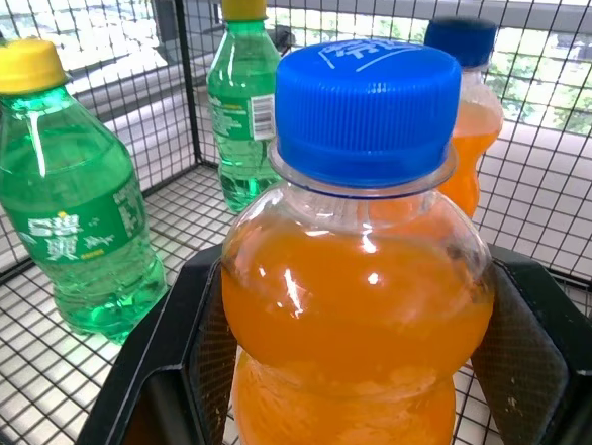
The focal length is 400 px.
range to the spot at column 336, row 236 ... 68 millimetres
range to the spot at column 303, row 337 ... 67 millimetres
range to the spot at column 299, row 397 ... 79 millimetres
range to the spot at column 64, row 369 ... 220 millimetres
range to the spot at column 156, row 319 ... 67 millimetres
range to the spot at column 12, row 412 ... 200 millimetres
